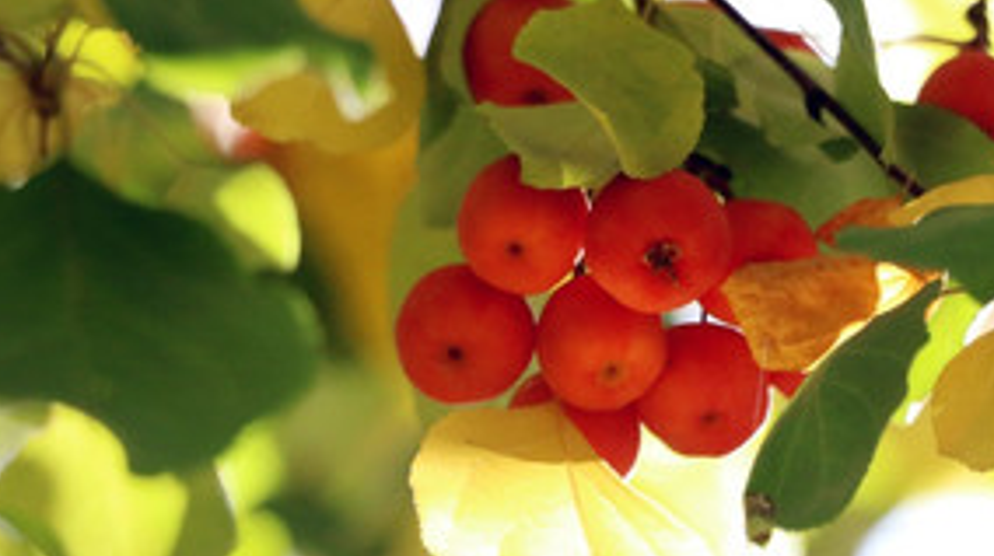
The camera sees the cluster of red berries at [603, 309] at a depth of 10 in.
Measured point to point, the spot at [110, 243] and the spot at [834, 396] are 2 in apart.
The range from the camera to the fruit on branch at [656, 239] is 10 in.
